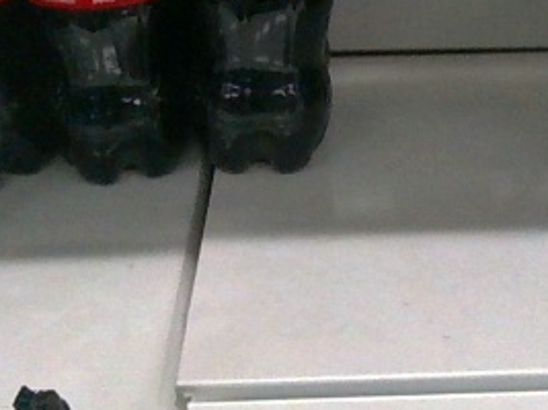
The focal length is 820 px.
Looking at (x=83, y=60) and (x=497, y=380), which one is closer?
(x=497, y=380)

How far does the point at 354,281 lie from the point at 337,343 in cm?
4.5

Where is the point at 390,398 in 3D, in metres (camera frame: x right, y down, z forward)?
(0.042, 0.070, 0.291)

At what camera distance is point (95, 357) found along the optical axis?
1.101ft

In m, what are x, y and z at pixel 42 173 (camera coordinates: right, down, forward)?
(-0.130, -0.017, 0.474)

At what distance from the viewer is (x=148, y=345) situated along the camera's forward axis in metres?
0.341

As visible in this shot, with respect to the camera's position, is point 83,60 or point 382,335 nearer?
point 382,335

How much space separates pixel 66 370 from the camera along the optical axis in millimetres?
330

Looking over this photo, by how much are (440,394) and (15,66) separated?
0.280 m

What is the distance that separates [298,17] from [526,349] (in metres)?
0.200

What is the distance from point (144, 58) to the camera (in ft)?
1.409

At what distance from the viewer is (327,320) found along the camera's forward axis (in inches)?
13.01

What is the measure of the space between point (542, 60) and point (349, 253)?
288 millimetres

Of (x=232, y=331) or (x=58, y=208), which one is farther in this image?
(x=58, y=208)

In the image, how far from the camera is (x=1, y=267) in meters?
0.394

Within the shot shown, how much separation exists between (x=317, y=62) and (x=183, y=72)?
0.073 meters

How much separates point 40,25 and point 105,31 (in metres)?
0.038

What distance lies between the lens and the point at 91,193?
45.5cm

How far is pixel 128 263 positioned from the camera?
39.5 cm

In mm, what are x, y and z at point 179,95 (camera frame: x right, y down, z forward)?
(-50, -59, 453)

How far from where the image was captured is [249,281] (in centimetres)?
35.8
